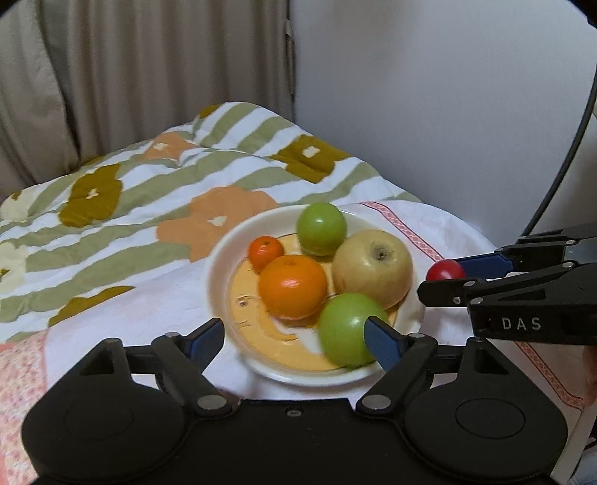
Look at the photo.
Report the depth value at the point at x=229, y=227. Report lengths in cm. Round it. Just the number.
59
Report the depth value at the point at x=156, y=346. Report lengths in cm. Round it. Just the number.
9
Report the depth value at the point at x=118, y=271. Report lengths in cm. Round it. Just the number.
50
